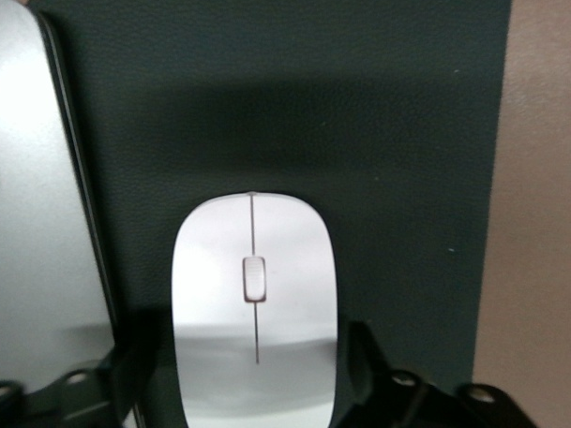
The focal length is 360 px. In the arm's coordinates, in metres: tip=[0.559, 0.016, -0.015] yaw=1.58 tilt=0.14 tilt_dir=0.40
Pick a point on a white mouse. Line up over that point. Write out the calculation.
White mouse: pixel (251, 306)
Spot straight below the gripper: (251, 344)
Gap right in the image ≈ 0.001 m
Gap up in the image ≈ 0.034 m
Image right, in the arm's axes = (cos(yaw), sin(yaw)) = (cos(1.58), sin(1.58)) = (-0.009, 1.000)
Image up, in the arm's axes = (-sin(yaw), cos(yaw)) = (-1.000, -0.009)
Move = gap right × image right + gap up × image up = 0.001 × (-0.009, 1.000) + 0.034 × (-1.000, -0.009) = (-0.034, 0.001) m
Target = tip + move = (0.559, 0.016) + (-0.034, 0.001) = (0.525, 0.017) m
Distance to move = √((-0.034)² + 0.001²) = 0.034 m
Lined up before moving (within 0.02 m)? 0.034 ≥ 0.02, so no
